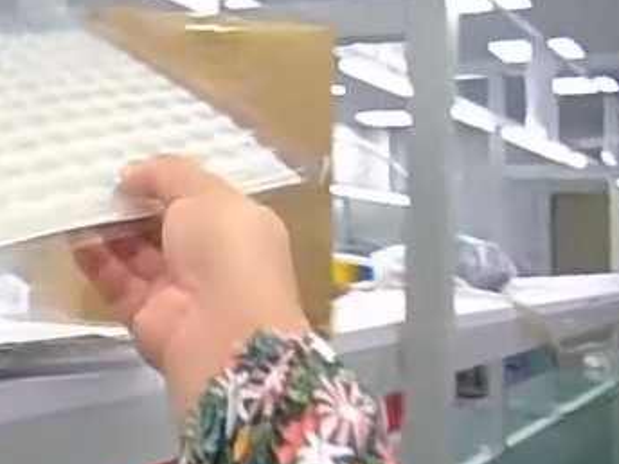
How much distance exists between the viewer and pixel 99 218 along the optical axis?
427 millimetres

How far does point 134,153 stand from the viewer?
47.5 centimetres

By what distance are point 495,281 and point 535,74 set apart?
0.77 metres

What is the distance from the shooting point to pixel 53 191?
43.2cm

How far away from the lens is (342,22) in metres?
1.10

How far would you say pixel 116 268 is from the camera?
439 mm

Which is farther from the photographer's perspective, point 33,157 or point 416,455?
point 416,455

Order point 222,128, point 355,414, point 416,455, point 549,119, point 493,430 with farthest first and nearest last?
point 493,430, point 549,119, point 416,455, point 222,128, point 355,414

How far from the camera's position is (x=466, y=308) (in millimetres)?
1416

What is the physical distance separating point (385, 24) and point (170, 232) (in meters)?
0.69

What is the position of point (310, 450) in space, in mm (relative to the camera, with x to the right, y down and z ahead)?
(0, 64, 324)

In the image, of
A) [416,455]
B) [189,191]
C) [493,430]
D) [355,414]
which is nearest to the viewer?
[355,414]

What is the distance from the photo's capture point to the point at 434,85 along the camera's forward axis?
0.98 m

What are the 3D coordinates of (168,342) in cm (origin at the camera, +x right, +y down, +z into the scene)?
(-5.0, 3.9, 38.6)

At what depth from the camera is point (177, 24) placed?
0.73 m

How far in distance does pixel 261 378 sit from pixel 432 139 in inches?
25.84

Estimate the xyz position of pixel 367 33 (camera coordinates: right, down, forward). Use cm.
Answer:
(5.8, -19.6, 108.4)

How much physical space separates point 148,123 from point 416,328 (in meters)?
0.53

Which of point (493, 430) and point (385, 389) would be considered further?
point (493, 430)

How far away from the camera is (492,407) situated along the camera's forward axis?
2895 millimetres

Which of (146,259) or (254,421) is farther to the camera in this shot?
(146,259)

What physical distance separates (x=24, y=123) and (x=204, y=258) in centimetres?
13.6

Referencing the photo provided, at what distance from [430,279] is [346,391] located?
0.65 metres
